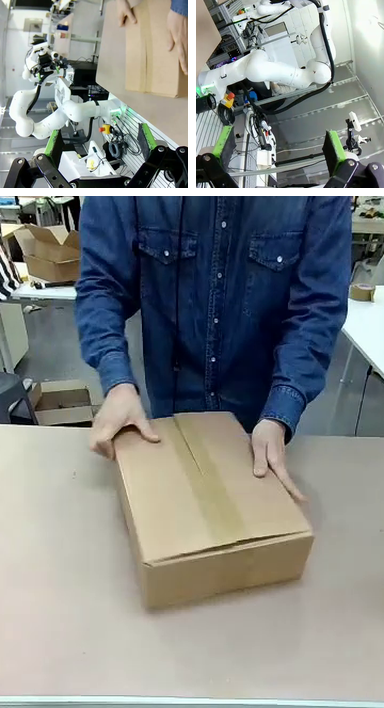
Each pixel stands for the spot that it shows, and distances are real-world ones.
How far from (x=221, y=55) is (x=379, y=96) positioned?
282.4 centimetres

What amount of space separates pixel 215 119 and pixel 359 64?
11.467ft

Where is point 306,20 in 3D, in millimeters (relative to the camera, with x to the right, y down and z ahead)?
(382, -1556, 3393)

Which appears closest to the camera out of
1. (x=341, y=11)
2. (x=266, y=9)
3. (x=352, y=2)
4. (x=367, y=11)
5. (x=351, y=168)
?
(x=351, y=168)

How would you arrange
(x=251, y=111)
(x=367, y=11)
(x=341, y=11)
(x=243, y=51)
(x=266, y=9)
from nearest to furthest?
(x=251, y=111) < (x=266, y=9) < (x=243, y=51) < (x=367, y=11) < (x=341, y=11)

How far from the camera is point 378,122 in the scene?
2.892 meters

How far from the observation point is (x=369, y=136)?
275.8 centimetres

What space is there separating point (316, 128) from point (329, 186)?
3.049 m

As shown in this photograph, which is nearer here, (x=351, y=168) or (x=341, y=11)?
(x=351, y=168)

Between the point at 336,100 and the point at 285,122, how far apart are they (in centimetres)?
113.6

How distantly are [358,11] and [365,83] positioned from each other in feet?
5.175

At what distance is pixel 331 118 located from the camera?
123.57 inches

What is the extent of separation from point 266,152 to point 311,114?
216.9 centimetres

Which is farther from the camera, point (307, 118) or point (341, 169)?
point (307, 118)

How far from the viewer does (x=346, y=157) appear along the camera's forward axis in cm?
10.7

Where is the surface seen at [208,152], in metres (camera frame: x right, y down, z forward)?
(-0.056, 0.041, 0.104)

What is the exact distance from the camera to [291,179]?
242.4 centimetres

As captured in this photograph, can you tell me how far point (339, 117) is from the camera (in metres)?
3.122

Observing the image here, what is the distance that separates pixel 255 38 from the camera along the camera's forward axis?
2.257 metres

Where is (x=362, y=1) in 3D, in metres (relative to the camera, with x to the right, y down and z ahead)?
(1.299, -1.573, 2.440)

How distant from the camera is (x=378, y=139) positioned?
267.3cm

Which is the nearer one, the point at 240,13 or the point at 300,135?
the point at 240,13

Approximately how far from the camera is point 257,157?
1.052 m
